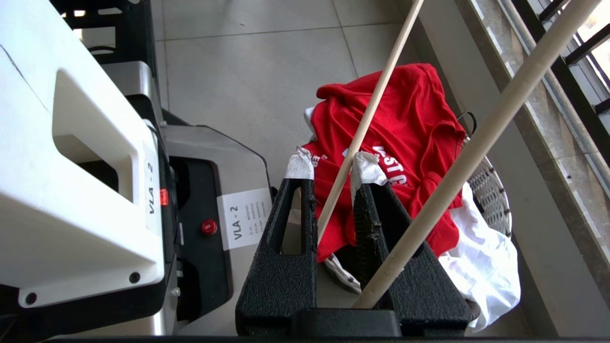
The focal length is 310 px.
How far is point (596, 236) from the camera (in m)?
0.608
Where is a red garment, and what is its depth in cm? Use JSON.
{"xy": [416, 134], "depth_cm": 56.4}
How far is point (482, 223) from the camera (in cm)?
50.3
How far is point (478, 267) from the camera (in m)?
0.465
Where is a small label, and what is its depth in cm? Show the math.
Position in the image: (244, 206)
Edges: (241, 192), (250, 244)
Size in the image = sqrt((250 - 241)^2 + (244 - 192)^2) = 53 px
Actual size: about 10.0 cm
Distance from the camera = focal length * actual size / size in the image = 310 * 10.0 / 53 = 58.5 cm
